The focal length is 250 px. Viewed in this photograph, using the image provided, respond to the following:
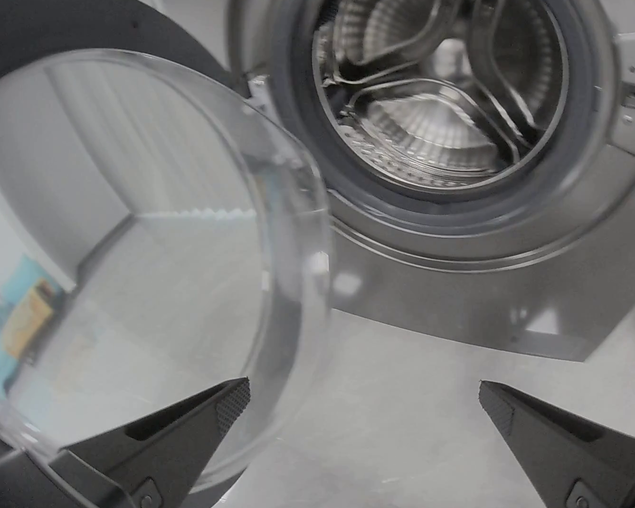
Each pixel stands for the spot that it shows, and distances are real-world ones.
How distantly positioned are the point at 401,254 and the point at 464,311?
0.512 feet

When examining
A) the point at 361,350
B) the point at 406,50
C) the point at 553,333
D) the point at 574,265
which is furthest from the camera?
the point at 361,350

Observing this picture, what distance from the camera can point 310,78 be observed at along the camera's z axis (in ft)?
0.87

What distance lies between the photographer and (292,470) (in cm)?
40.6

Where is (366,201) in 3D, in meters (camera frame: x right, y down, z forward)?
(0.065, -0.072, 0.328)

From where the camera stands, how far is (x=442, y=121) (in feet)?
1.35

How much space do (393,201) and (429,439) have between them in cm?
42.4

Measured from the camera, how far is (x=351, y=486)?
1.131 feet

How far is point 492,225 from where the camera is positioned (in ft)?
0.73

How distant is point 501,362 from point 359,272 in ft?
1.14

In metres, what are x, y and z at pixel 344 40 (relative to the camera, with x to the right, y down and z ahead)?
(0.037, -0.412, 0.386)

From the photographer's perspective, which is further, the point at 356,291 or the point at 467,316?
the point at 356,291

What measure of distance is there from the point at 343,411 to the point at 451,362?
9.88 inches

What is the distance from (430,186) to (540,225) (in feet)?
0.52

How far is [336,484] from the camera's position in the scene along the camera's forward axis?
14.02 inches

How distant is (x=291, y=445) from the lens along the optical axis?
1.473 feet

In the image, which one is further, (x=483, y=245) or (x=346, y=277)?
(x=346, y=277)

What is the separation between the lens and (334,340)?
0.61m

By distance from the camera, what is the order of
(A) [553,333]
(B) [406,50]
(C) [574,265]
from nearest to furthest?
(C) [574,265] → (A) [553,333] → (B) [406,50]

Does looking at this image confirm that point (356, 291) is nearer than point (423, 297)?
No

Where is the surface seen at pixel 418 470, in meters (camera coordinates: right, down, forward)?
(0.162, 0.382, 0.320)

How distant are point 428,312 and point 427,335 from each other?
132mm

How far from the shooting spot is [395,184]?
1.101 ft
